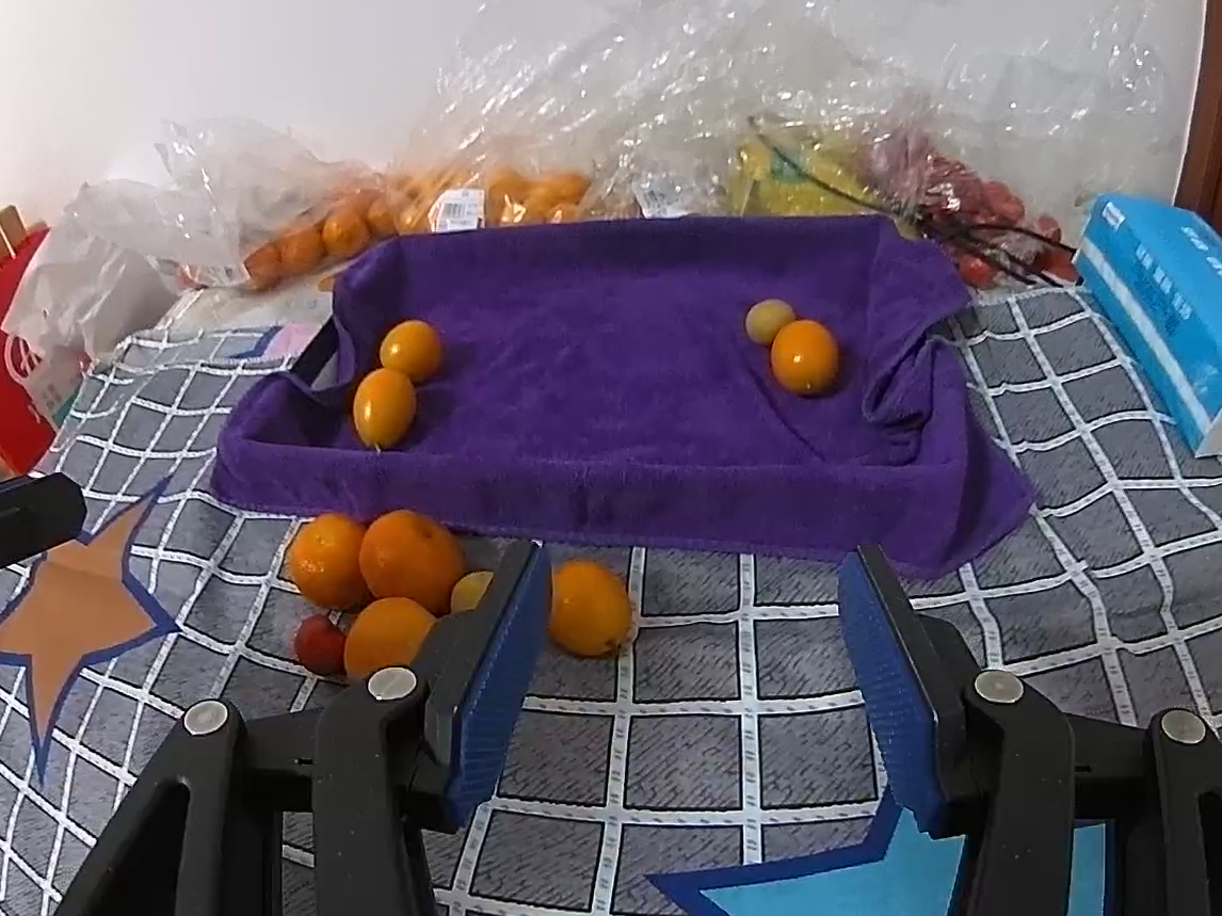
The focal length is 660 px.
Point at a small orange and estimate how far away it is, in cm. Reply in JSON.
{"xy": [803, 351], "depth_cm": 29.8}
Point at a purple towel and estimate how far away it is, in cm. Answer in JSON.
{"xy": [603, 399], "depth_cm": 31.9}
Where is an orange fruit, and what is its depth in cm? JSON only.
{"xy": [413, 558], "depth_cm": 22.0}
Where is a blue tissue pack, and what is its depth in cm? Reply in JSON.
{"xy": [1218, 351], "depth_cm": 22.9}
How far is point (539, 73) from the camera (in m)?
0.429
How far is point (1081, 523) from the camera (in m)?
0.236
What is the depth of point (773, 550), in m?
0.243
